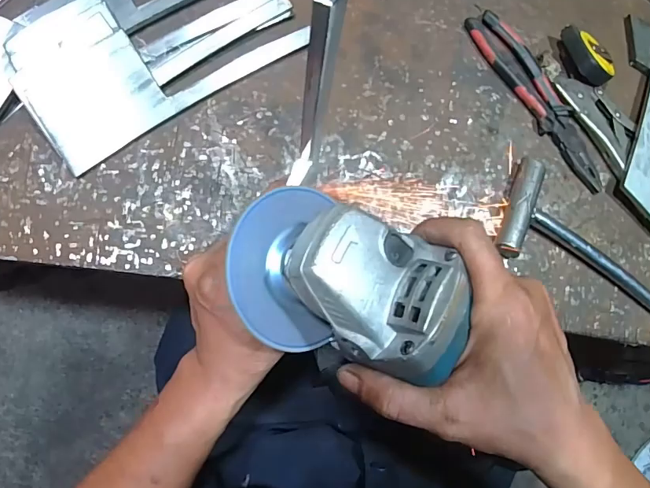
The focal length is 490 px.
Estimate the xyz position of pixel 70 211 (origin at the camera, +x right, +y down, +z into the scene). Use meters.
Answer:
(-0.209, -0.033, 0.363)

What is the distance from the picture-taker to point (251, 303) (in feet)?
0.850

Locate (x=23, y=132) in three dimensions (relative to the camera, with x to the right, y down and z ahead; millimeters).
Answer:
(-265, -111, 368)

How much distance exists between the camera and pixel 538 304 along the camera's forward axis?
223 millimetres

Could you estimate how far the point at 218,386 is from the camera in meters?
0.316

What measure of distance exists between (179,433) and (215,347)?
0.227ft

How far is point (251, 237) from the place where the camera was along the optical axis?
0.860 ft

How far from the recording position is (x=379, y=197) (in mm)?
391

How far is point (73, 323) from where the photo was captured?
3.141ft

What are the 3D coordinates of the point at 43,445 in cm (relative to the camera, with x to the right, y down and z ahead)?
(-64.5, 44.7, 90.4)

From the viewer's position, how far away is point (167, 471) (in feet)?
1.009

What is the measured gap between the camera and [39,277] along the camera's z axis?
3.090 ft

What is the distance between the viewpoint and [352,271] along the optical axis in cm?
22.6
